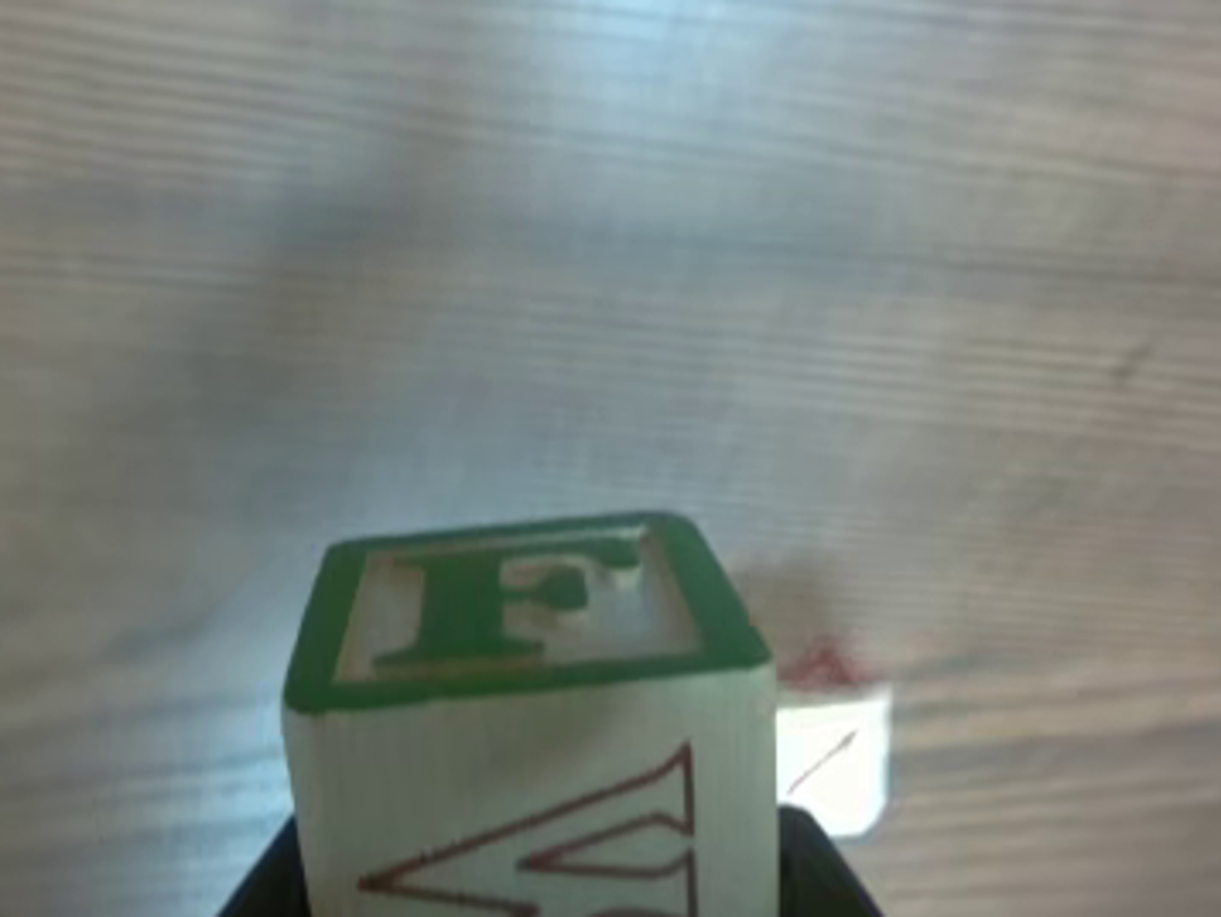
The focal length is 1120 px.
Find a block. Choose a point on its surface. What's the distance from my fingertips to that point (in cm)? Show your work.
Where the fingertips would meet: at (523, 872), depth ≈ 9.5 cm
Block: at (535, 668), depth ≈ 7.3 cm
Ahead = object depth − fingertip depth = 7.3 − 9.5 = -2.2 cm
Right of the fingertips ≈ 0.1 cm
Down from the fingertips ≈ -2.1 cm
Straight-line distance = √(ahead² + right² + down²) = √((-2.2)² + 0.1² + (-2.1)²) = 3.0 cm
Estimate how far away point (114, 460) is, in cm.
23.4
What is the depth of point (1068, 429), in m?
0.241
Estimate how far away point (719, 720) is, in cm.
7.1
